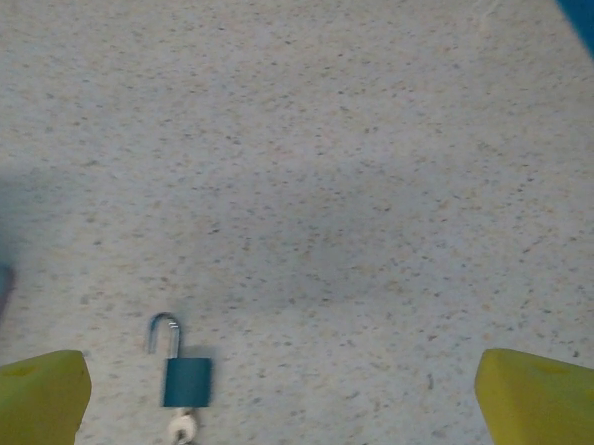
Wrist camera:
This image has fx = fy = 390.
### Left or right: which way must the jaws travel to line up with the padlock near (x=188, y=379)?
To bring the tool in line with the padlock near (x=188, y=379), nudge it left.

### In the wrist cam, what up/down offset separates the end effector's pointing axis from the pale key near (x=184, y=436) in centimetres? A rough figure will do.
The up/down offset of the pale key near (x=184, y=436) from the tool axis, in the end effector's frame, is 11 centimeters down.

